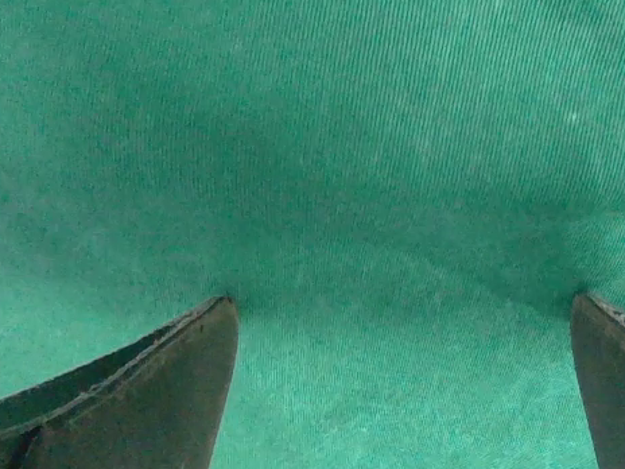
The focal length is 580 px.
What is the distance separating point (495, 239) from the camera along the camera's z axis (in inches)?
5.22

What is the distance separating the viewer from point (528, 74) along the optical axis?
0.11 m

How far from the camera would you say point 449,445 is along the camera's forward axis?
0.591 ft

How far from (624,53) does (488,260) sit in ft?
0.18

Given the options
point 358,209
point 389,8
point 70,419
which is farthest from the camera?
point 358,209

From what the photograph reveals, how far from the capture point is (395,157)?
0.12m

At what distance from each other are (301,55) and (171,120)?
0.106 feet

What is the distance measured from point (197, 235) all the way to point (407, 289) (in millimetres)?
53

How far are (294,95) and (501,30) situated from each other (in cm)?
4.3

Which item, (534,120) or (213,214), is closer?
(534,120)

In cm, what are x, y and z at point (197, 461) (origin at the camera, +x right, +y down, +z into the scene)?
(-2.3, 4.6, 12.4)

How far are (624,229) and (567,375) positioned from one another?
50 mm

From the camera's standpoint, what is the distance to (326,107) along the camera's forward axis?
0.12 meters

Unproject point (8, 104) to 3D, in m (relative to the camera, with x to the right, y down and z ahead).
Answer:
(-0.063, -0.027, 0.133)

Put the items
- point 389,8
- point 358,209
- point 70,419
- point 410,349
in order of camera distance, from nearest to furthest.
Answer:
point 70,419 → point 389,8 → point 358,209 → point 410,349

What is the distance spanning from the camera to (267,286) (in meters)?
0.15

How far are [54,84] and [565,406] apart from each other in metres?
0.15

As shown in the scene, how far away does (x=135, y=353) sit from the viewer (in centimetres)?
11.0

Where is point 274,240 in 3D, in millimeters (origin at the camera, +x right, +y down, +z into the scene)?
(-9, 1, 144)

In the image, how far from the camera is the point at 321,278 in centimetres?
14.9

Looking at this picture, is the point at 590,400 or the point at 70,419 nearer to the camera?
the point at 70,419

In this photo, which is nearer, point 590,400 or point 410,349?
point 590,400

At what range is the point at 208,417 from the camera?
0.429ft
